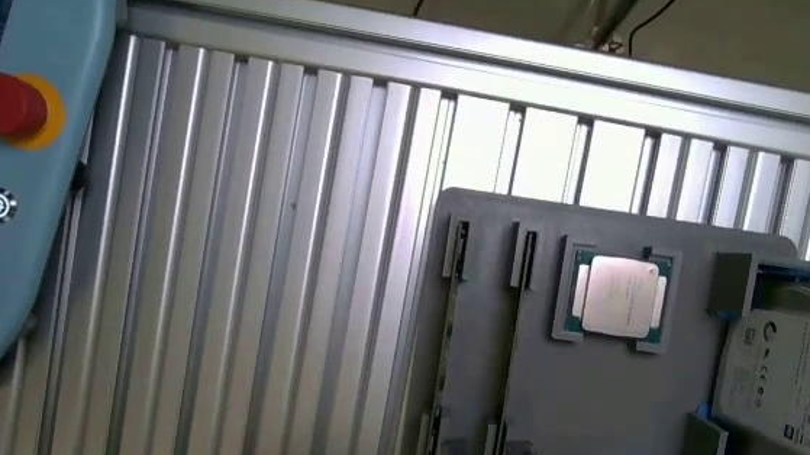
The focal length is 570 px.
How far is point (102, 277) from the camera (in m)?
0.329
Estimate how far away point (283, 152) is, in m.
0.327
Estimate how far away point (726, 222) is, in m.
0.329
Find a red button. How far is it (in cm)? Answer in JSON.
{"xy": [10, 105], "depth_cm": 26.3}
